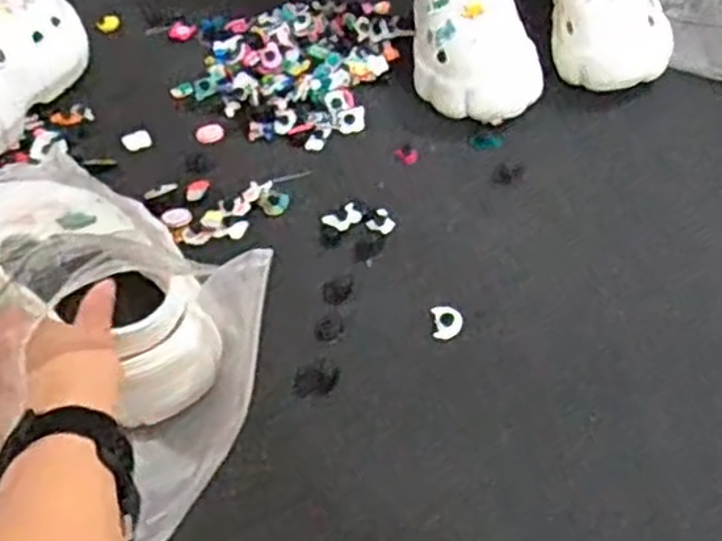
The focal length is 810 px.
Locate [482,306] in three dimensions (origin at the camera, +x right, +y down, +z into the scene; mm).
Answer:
(97, 28, 626)

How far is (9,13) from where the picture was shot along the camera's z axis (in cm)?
86.2

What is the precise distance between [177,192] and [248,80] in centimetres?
17.7

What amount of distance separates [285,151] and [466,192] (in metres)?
0.19

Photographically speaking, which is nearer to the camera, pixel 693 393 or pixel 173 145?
pixel 693 393

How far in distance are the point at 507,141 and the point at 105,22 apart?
0.54 meters

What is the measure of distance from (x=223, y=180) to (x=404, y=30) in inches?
11.53

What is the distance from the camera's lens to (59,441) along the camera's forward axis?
0.40m

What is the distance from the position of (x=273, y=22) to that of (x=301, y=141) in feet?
0.73

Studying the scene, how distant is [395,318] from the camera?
62.5 centimetres

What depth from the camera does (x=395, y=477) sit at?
0.58 metres

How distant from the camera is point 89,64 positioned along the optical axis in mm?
962

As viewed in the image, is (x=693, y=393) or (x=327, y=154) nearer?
(x=693, y=393)

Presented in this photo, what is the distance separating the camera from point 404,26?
91.8 cm

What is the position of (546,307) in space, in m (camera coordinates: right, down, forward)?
(0.146, 0.029, 0.616)

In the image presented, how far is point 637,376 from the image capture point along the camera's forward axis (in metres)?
0.57

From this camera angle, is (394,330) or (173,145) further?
(173,145)

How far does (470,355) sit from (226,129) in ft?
1.26

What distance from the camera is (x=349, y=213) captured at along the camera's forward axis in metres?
0.71

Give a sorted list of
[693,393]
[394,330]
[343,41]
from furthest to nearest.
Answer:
[343,41], [394,330], [693,393]

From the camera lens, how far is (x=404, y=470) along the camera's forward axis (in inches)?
22.61

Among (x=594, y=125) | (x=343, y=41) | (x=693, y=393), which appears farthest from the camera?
(x=343, y=41)

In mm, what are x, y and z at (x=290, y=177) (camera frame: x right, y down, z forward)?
(-61, -87, 771)
